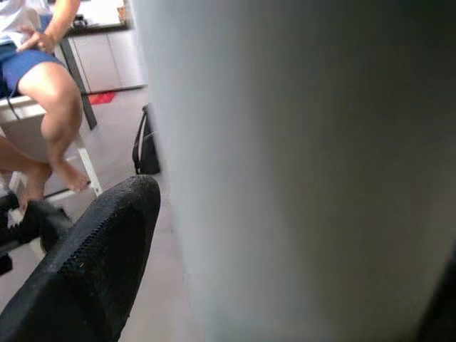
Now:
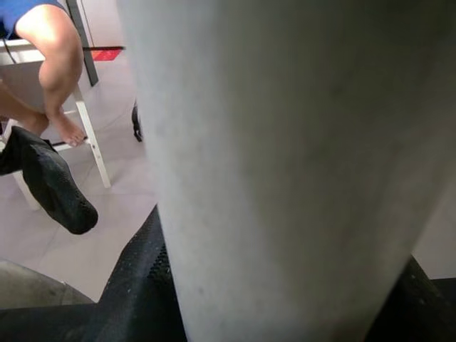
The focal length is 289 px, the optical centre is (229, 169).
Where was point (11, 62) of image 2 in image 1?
[15, 118]
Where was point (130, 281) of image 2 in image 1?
on the gripper
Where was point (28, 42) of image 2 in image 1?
[30, 98]
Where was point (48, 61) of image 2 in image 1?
[49, 114]
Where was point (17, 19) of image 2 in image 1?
[19, 78]
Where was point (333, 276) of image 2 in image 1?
out of view
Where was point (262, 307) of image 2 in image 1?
out of view
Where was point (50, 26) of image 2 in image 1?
[50, 81]
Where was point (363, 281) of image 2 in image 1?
out of view
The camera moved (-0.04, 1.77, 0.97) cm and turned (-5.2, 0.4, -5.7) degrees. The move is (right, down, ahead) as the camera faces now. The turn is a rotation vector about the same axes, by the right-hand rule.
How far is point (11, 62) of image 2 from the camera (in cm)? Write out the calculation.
In image 1: (15, 118)
Lens distortion: small
Without the rotation = (15, 118) rotated by (5.2, -0.4, 5.7) degrees = (14, 68)
Disparity in y = 68 − 62 = 6 px, too small to triangulate
Depth by eye ≈ 93.3 cm
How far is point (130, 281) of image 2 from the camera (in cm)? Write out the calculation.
In image 1: it moves with the camera, so can't triangulate
Depth by eye ≈ 5.9 cm
